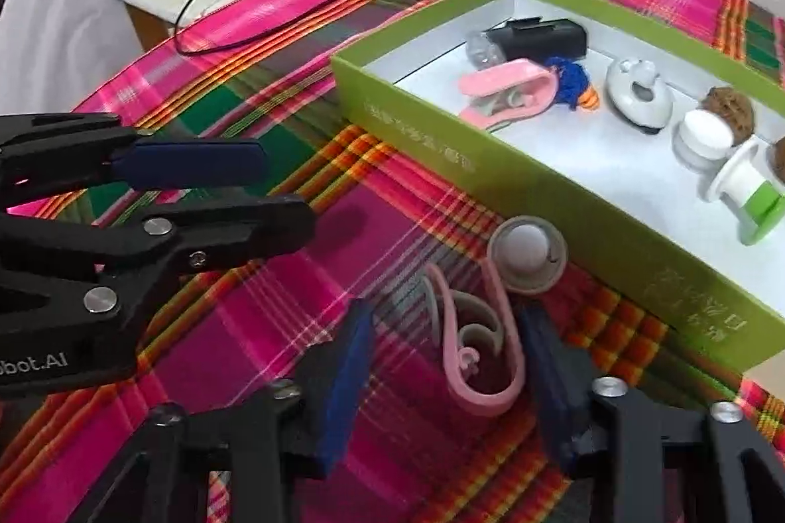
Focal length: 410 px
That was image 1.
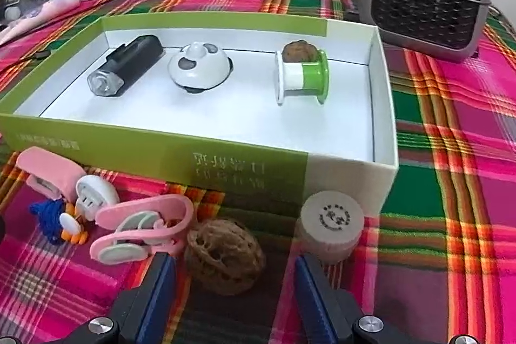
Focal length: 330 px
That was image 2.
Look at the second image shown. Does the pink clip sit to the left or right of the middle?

left

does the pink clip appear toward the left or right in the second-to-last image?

right

